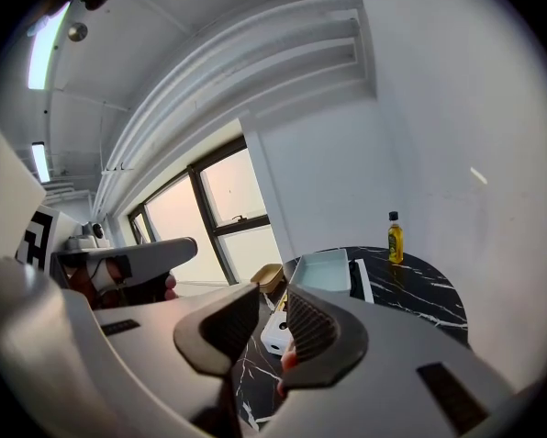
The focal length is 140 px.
closer to viewer the spot at column 217, row 106 vs the stove at column 279, row 337: the stove at column 279, row 337
distance from camera to the pan at column 326, row 269: 437 mm
the spot at column 328, row 137 camera range: 847 mm
estimated 3D distance, the stove at column 279, row 337 to the pan at column 326, row 269: 260 mm
the spot at column 293, row 159-the spot at column 196, row 216 closer to camera: the spot at column 293, row 159
estimated 3D distance, the spot at column 160, row 135 to the spot at column 310, row 153: 1439 mm
greater camera distance (the spot at column 232, row 217, the spot at column 310, row 153): the spot at column 232, row 217
the spot at column 160, row 135 z-depth: 1030 mm
